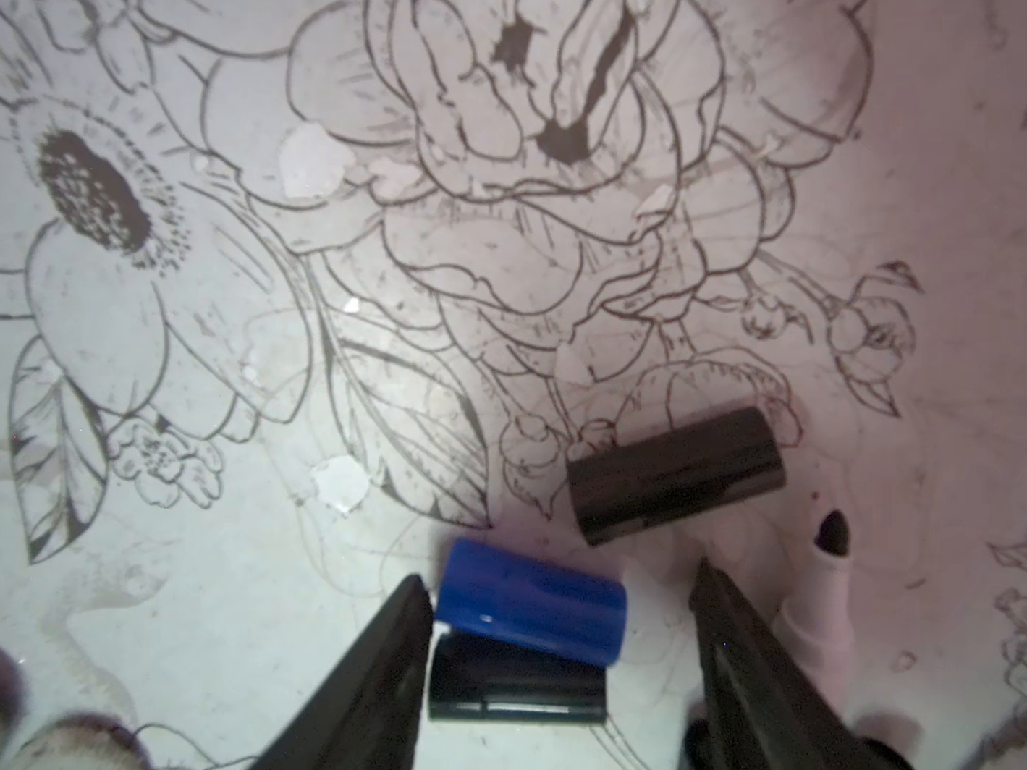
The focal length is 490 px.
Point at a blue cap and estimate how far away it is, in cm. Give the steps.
Location: (516, 599)
Endpoints: (443, 579), (625, 630)
Apparent span = √((625 - 443)² + (630 - 579)²) = 189 px
True span ≈ 3.4 cm
Depth = focal length · true span / apparent span = 490 · 3.4 / 189 = 8.8 cm
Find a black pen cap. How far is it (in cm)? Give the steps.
Location: (496, 681)
Endpoints: (429, 675), (605, 680)
Apparent span = √((605 - 429)² + (680 - 675)²) = 176 px
True span ≈ 3.3 cm
Depth = focal length · true span / apparent span = 490 · 3.3 / 176 = 9.2 cm
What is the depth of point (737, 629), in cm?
7.7
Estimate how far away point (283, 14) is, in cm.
7.9
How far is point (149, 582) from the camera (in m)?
0.11
